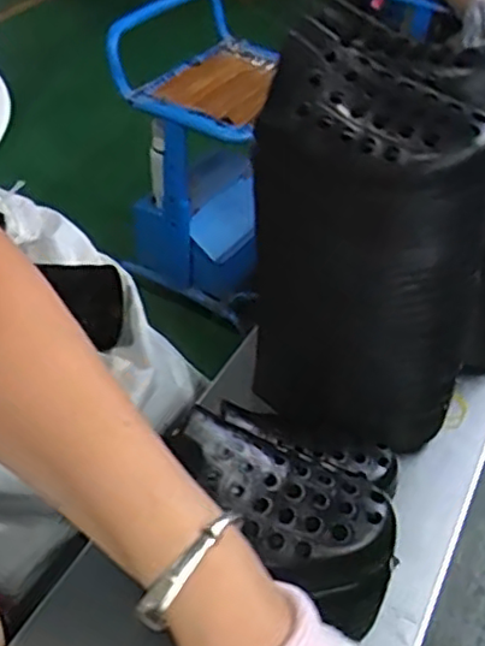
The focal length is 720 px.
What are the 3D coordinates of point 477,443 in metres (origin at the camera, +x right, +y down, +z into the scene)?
(0.195, 0.100, 0.592)

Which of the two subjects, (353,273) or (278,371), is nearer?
(353,273)

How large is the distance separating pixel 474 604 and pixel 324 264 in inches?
10.81

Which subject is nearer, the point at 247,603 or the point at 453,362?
the point at 247,603

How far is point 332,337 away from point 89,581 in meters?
0.255

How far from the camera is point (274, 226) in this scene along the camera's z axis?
54.4 cm

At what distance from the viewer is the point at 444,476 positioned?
0.569 metres

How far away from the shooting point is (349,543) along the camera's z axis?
416 mm

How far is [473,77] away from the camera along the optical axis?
50.3cm

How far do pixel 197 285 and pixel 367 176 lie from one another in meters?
1.274

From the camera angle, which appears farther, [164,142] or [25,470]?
[164,142]

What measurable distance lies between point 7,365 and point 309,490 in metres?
0.212

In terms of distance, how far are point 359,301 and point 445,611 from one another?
23.6cm

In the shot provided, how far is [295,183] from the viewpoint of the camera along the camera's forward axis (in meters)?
0.502

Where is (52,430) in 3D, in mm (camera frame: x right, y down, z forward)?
(-75, 43, 288)

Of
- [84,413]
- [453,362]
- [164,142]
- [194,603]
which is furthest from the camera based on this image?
[164,142]

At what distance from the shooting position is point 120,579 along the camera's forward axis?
50.7cm

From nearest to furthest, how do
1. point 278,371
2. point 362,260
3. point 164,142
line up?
point 362,260 < point 278,371 < point 164,142

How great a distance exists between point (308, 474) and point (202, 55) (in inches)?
56.82

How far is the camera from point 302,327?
58.2 cm

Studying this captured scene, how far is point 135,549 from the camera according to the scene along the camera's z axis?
0.277 meters

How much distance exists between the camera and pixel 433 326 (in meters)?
0.504

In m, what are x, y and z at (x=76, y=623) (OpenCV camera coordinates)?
(-0.116, 0.210, 0.498)
